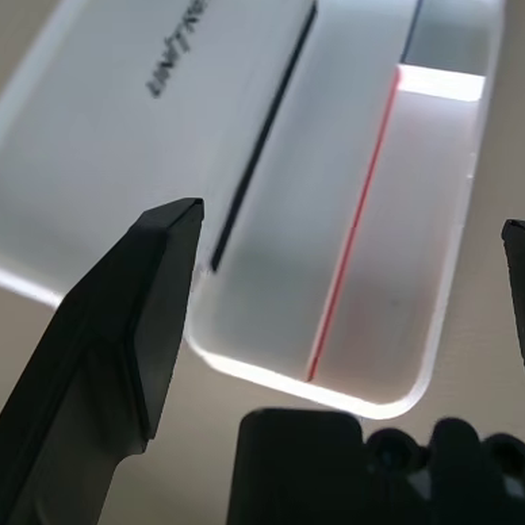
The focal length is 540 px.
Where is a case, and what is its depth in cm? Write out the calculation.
Location: (187, 71)
Edges: (37, 41), (467, 206)
Apparent span = √((467 - 37)² + (206 - 41)²) = 461 px
Actual span ≈ 15.3 cm
Distance = focal length × actual span / apparent span = 540 × 15.3 / 461 = 17.9 cm
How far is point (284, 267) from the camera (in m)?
0.205
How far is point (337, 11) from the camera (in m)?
0.258
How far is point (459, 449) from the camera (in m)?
0.060
